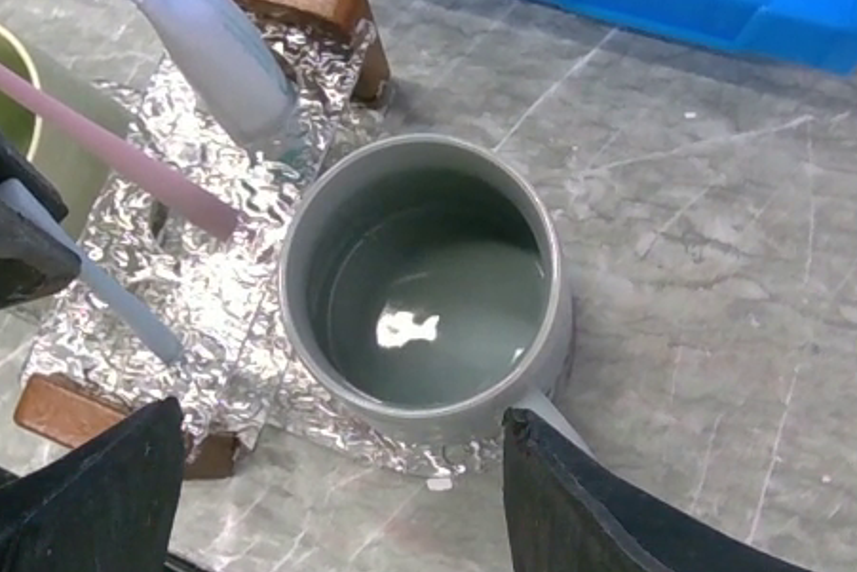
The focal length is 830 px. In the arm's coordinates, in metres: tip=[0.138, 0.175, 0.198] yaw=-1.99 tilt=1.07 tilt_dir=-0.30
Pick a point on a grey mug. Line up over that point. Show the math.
Grey mug: at (424, 274)
Where the gripper would land: (445, 448)
Offset right in the image ≈ -0.012 m
Offset up in the image ≈ 0.073 m
Image right, in the arm's axes = (cos(yaw), sin(yaw)) = (cos(-1.99), sin(-1.99)) = (-0.407, -0.913)
Image up, in the arm's axes = (-sin(yaw), cos(yaw)) = (0.913, -0.407)
Move = offset right × image right + offset up × image up = -0.012 × (-0.407, -0.913) + 0.073 × (0.913, -0.407) = (0.072, -0.019) m
Target = tip + move = (0.138, 0.175) + (0.072, -0.019) = (0.210, 0.156) m
Length of the move = √(0.072² + (-0.019)²) = 0.074 m
Lined up to begin with (within 0.02 m)? 0.074 ≥ 0.02, so no
